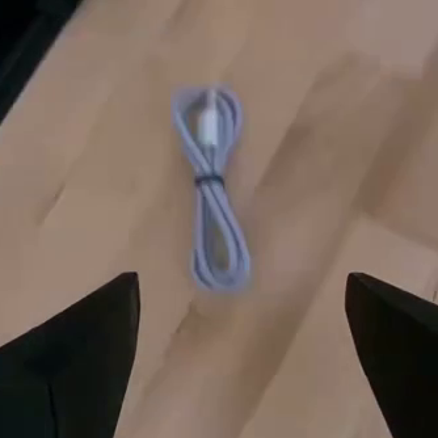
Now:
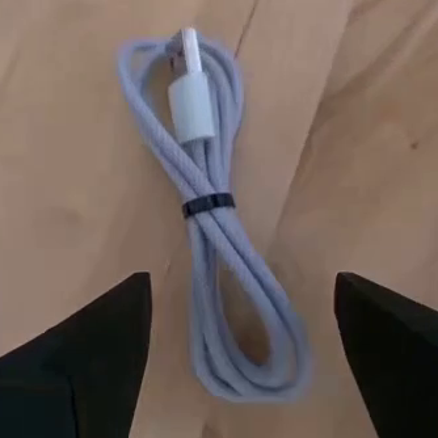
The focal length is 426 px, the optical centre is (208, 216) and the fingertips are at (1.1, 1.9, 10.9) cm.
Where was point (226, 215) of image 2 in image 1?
[218, 190]
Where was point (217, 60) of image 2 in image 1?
[227, 103]
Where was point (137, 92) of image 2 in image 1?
[180, 117]
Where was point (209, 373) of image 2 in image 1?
[196, 274]
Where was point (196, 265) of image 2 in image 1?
[198, 212]
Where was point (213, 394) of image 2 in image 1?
[197, 284]
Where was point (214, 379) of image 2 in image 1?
[199, 278]
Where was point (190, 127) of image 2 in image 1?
[206, 138]
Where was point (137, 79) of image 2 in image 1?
[181, 110]
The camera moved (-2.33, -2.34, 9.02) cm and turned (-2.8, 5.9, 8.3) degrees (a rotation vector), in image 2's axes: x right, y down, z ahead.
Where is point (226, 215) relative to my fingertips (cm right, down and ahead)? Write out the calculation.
In image 1: (218, 190)
Lens distortion: small
Without the rotation = (218, 190) rotated by (2.8, -5.9, -8.3) degrees = (169, 171)
Parallax in x = 169 − 226 = -57 px
Pixels from centre = 169 − 208 = -39 px
Depth = (focal length × move right − pixels from centre × move ahead) ÷ parallax = (426 × (-2.33) − (-39) × 9.02) ÷ (-57) = (-992.58 − (-351.78)) ÷ (-57) = -640.8 ÷ (-57) = 11.2 cm
Right of the camera = (x − centre x) × depth ÷ focal length = (226 − 208) × 11.2 ÷ 426 = 0.5 cm
Down from the camera = (y − centre y) × depth ÷ focal length = (215 − 216) × 11.2 ÷ 426 = 0.0 cm
From the fingertips = (right, down, depth) − fingertips = (0.5, 0.0, 11.2) − (1.1, 1.9, 10.9) = (-0.6, -1.9, 0.3) cm
Between the fingers? maybe
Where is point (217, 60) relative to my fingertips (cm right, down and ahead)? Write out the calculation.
In image 1: (227, 103)
Lens distortion: small
Without the rotation = (227, 103) rotated by (2.8, -5.9, -8.3) degrees = (165, 82)
Parallax in x = 165 − 217 = -52 px
Pixels from centre = 165 − 208 = -43 px
Depth = (focal length × move right − pixels from centre × move ahead) ÷ parallax = (426 × (-2.33) − (-43) × 9.02) ÷ (-52) = (-992.58 − (-387.86)) ÷ (-52) = -604.72 ÷ (-52) = 11.6 cm
Right of the camera = (x − centre x) × depth ÷ focal length = (217 − 208) × 11.6 ÷ 426 = 0.2 cm
Down from the camera = (y − centre y) × depth ÷ focal length = (60 − 216) × 11.6 ÷ 426 = -4.2 cm
From the fingertips = (right, down, depth) − fingertips = (0.2, -4.2, 11.6) − (1.1, 1.9, 10.9) = (-0.9, -6.1, 0.7) cm
Between the fingers? no
